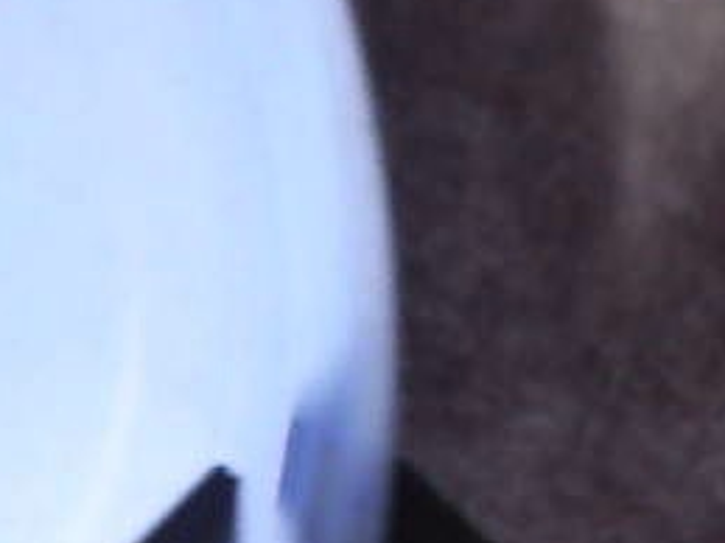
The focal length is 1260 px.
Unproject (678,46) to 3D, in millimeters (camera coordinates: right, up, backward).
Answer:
(28, 20, -112)

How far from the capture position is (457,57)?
0.399 ft

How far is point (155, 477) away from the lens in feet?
0.425

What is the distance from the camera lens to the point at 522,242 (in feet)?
0.398

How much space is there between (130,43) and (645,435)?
63 millimetres

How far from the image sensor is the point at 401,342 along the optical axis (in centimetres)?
12.5

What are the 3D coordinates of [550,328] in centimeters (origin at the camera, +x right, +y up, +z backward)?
(1.8, -0.5, -12.1)

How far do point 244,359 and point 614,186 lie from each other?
0.128 feet

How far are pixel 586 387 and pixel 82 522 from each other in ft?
0.179

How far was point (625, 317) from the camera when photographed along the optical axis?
0.386ft

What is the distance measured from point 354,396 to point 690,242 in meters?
0.033

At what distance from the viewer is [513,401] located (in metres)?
0.124

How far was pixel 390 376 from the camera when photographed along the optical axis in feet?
0.407

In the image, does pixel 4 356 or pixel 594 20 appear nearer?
pixel 594 20

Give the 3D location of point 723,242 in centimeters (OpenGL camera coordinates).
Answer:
(3.2, 0.3, -11.3)

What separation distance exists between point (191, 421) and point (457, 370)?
27 mm

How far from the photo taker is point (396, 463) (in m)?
0.125

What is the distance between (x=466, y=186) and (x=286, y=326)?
2.2cm

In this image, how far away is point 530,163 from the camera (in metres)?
0.120
